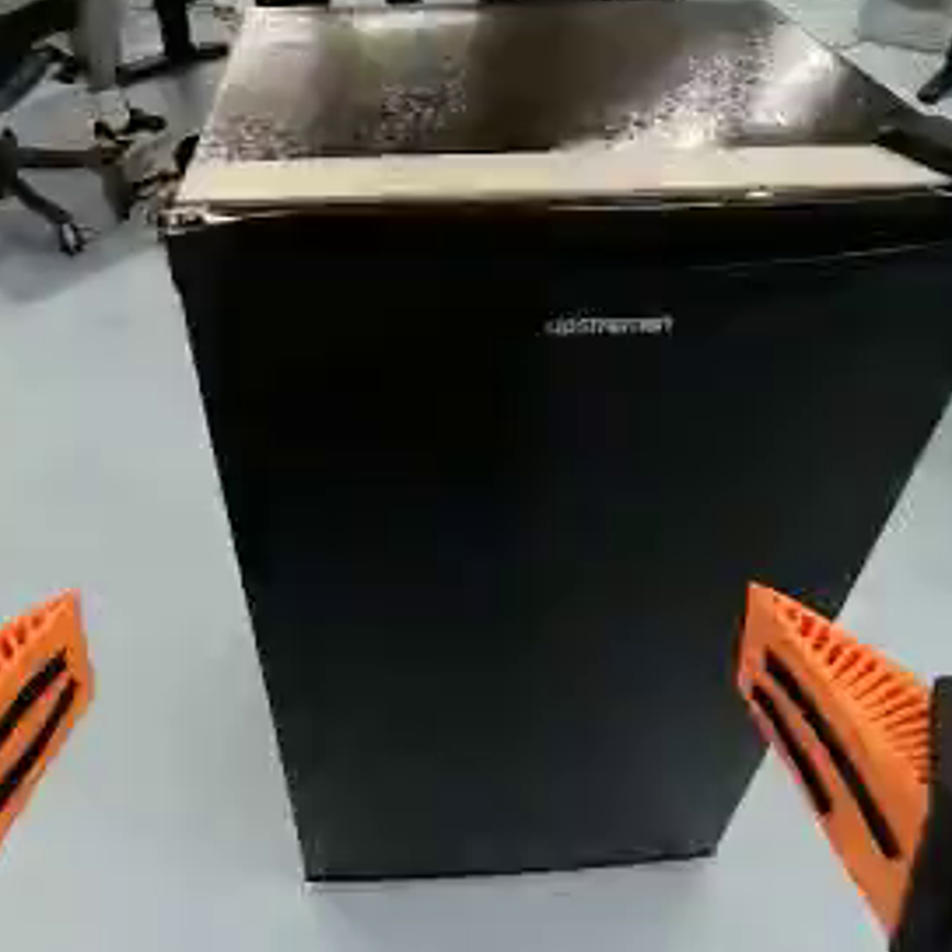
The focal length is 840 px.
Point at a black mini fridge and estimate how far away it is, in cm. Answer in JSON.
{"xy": [586, 306], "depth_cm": 45.9}
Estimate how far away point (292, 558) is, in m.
0.571
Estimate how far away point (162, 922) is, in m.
0.889
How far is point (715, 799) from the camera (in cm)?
84.5
